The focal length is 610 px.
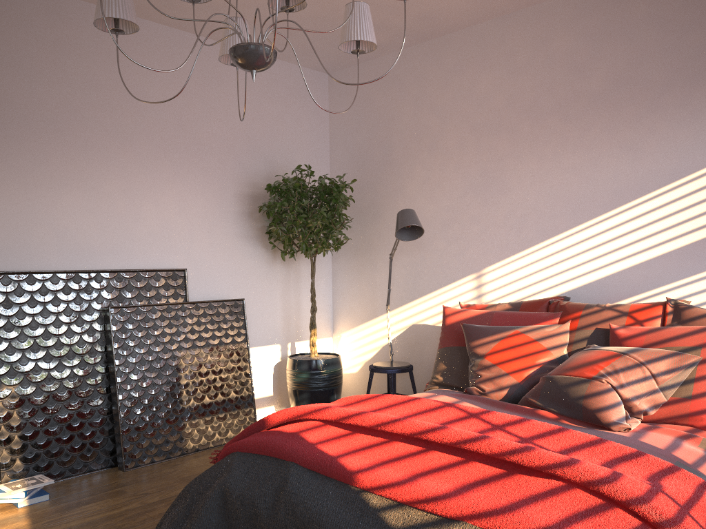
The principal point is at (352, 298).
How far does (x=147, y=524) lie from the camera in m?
2.96

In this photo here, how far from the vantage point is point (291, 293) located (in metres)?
5.06

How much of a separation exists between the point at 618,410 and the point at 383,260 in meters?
2.62

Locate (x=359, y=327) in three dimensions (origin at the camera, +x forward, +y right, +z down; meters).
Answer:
(5.19, 0.06, 0.25)

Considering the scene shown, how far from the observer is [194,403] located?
4.14 meters

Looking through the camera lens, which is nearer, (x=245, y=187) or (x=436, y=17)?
(x=436, y=17)

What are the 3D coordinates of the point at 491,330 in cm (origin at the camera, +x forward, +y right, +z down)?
(348, 79, 19)

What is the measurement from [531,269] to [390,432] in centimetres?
214

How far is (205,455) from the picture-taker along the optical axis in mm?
4044

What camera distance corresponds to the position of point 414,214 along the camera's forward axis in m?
3.99

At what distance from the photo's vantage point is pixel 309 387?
4565mm

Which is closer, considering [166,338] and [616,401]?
[616,401]

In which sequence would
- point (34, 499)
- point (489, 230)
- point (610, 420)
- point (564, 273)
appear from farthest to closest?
point (489, 230)
point (564, 273)
point (34, 499)
point (610, 420)

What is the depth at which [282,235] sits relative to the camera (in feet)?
14.9

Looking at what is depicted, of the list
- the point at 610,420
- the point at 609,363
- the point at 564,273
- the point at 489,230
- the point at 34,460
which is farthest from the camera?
the point at 489,230

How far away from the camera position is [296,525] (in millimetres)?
2207

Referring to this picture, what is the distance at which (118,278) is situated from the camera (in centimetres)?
391

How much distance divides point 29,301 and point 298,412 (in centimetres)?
189

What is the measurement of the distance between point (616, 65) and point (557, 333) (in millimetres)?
1654

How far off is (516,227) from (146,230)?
250cm

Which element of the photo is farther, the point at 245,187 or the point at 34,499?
the point at 245,187

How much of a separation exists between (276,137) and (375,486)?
3.49 meters

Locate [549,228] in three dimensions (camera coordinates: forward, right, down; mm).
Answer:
(3967, 1274, -453)
